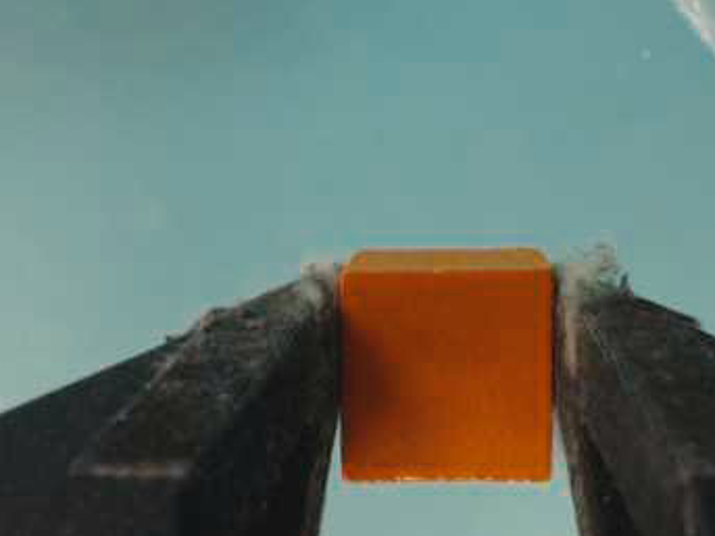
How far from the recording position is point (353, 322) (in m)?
0.152

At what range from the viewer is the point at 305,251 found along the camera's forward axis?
0.334 m

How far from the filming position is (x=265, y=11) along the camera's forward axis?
0.335m

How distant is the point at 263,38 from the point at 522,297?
20.0cm

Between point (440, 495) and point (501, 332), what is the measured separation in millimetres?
189

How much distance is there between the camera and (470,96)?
1.084 feet

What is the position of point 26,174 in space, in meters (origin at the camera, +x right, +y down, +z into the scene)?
(-0.081, -0.023, 0.339)

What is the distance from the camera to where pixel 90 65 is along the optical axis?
33.8cm

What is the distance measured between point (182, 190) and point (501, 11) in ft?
0.294

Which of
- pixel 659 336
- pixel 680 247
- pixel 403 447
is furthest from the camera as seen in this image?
pixel 680 247

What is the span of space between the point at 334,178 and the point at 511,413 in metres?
0.187

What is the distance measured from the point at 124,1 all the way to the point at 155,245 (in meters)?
0.060

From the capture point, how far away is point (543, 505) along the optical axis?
330 millimetres

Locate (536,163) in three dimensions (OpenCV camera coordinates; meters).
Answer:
(0.044, -0.025, 0.329)

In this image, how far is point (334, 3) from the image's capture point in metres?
0.334

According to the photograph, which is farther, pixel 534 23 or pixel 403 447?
pixel 534 23

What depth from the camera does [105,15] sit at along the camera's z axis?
33.7cm

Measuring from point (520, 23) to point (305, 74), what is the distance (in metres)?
0.054

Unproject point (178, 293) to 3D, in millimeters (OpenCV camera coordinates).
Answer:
(-44, 6, 336)

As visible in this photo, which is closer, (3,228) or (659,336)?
(659,336)

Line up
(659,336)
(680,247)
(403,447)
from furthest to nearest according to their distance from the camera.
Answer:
(680,247) → (403,447) → (659,336)

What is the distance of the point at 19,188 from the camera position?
33.9 cm

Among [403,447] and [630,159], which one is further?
[630,159]
